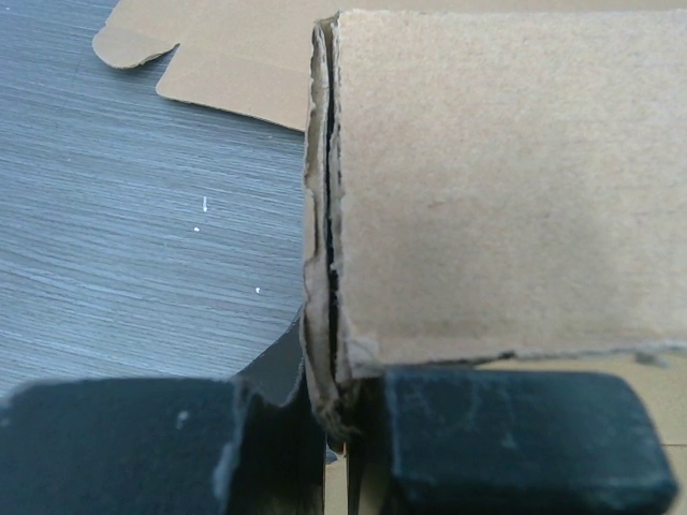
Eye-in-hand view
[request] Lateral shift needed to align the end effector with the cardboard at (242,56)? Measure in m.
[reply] 0.069 meters left
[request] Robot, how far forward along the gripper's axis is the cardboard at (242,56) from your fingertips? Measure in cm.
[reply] ~22.8 centimeters
